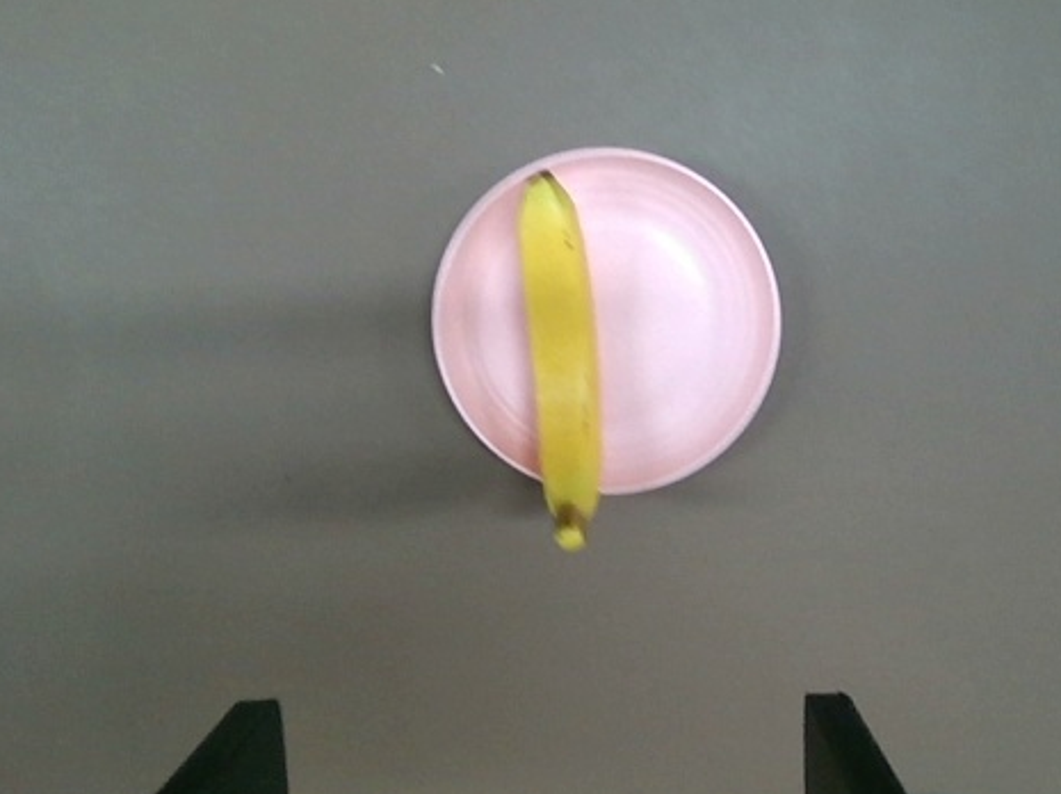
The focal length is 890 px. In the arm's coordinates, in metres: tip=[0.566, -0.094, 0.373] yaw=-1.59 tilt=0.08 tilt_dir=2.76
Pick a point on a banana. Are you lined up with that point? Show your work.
Banana: pixel (562, 368)
Where the gripper would land: (594, 384)
Offset right in the picture ≈ -0.017 m
Offset up in the picture ≈ 0.011 m
Picture right, in the arm's axes = (cos(yaw), sin(yaw)) = (cos(-1.59), sin(-1.59)) = (-0.019, -1.000)
Picture up, in the arm's axes = (-sin(yaw), cos(yaw)) = (1.000, -0.019)
Move = offset right · picture right + offset up · picture up = -0.017 · (-0.019, -1.000) + 0.011 · (1.000, -0.019) = (0.011, 0.017) m
Goal = tip + move = (0.566, -0.094) + (0.011, 0.017) = (0.577, -0.077) m
Distance to move = √(0.011² + 0.017²) = 0.02025 m
Lined up (within 0.02 m)? 0.02025 ≥ 0.02, so no
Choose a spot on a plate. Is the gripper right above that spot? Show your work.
Plate: pixel (676, 318)
Where the gripper would land: (594, 384)
Offset right in the picture ≈ 0.046 m
Offset up in the picture ≈ 0.033 m
Picture right, in the arm's axes = (cos(yaw), sin(yaw)) = (cos(-1.59), sin(-1.59)) = (-0.019, -1.000)
Picture up, in the arm's axes = (-sin(yaw), cos(yaw)) = (1.000, -0.019)
Move = offset right · picture right + offset up · picture up = 0.046 · (-0.019, -1.000) + 0.033 · (1.000, -0.019) = (0.032, -0.047) m
Goal = tip + move = (0.566, -0.094) + (0.032, -0.047) = (0.598, -0.141) m
Distance to move = √(0.032² + (-0.047)²) = 0.057 m
Lined up (within 0.02 m)? 0.057 ≥ 0.02, so no
